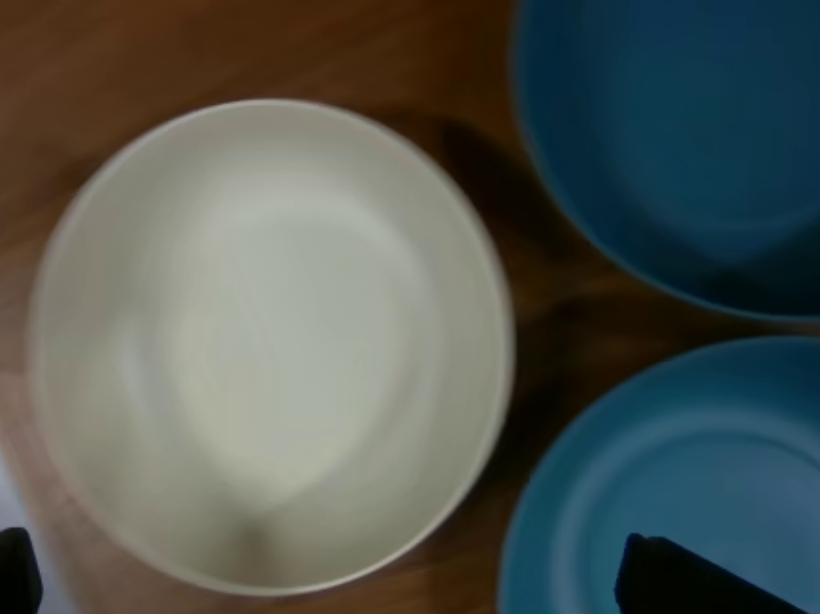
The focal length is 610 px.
For alignment with the light blue bowl @ column 736, row 123, what lateral step should the arm take? Answer in a sentence.
Answer:
Lining my fingers up with the light blue bowl @ column 736, row 123 takes a sideways move of 169 mm to the right.
After a 500 mm push forward along its pointing axis, is the end effector still shy of the light blue bowl @ column 736, row 123?
Answer:
no
I want to point straight at the light blue bowl @ column 736, row 123. In my camera view, up or down? Answer in a sentence.
Answer:
In image space, the end effector points at the light blue bowl @ column 736, row 123 after moving up.
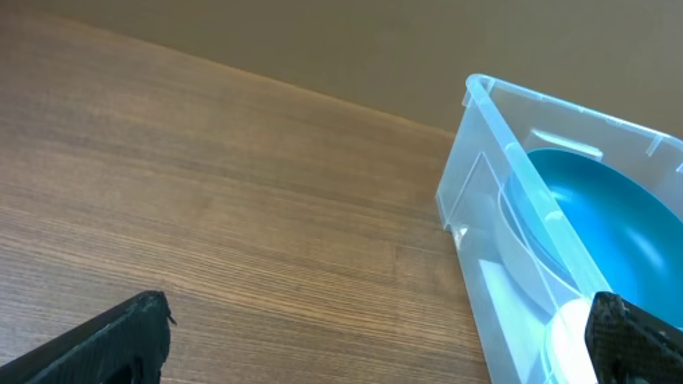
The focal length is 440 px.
For alignment with the light blue bowl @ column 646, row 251, what lateral step should the arm take? Answer in a sentence.
Answer:
Lining my fingers up with the light blue bowl takes a sideways move of 264 mm to the right.
After a 400 mm push forward along its pointing axis, is the end effector still shy of the light blue bowl?
Answer:
no
